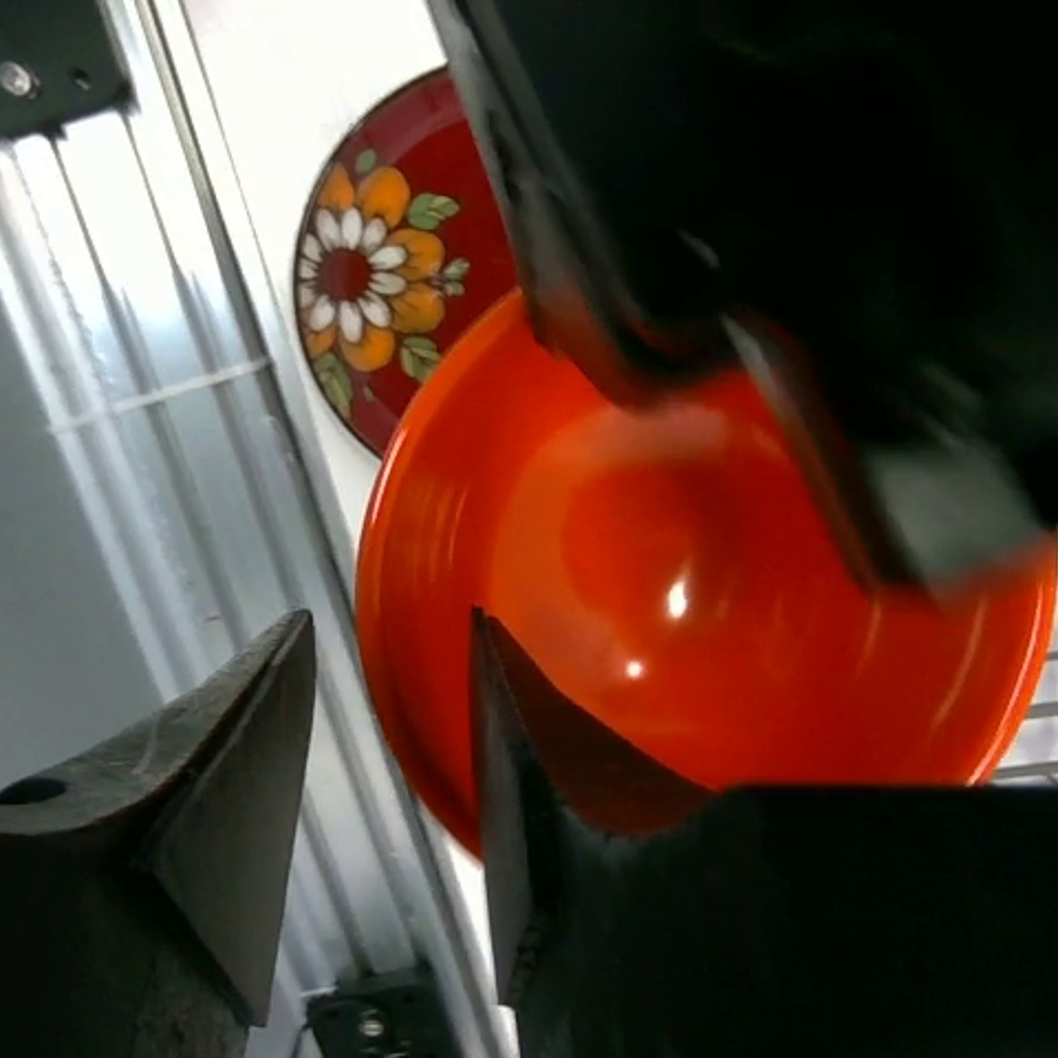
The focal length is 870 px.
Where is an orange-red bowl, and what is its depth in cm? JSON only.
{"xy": [653, 552], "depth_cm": 17.5}
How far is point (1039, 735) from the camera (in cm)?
39.3
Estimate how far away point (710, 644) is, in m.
0.17
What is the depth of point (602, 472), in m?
0.17
